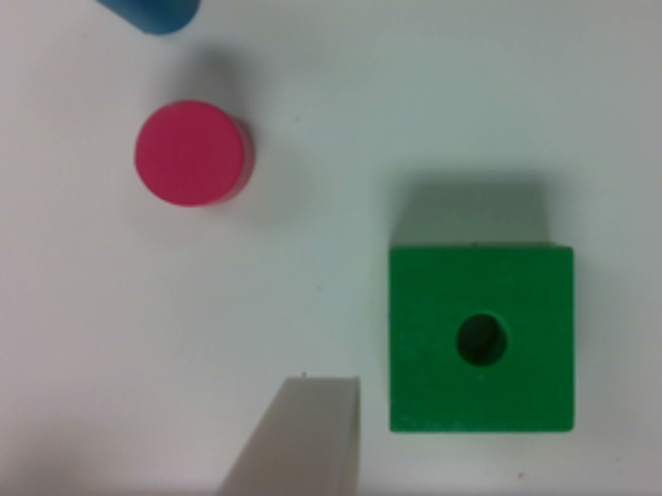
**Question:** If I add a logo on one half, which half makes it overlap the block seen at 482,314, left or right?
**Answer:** right

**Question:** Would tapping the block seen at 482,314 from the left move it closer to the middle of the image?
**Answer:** no

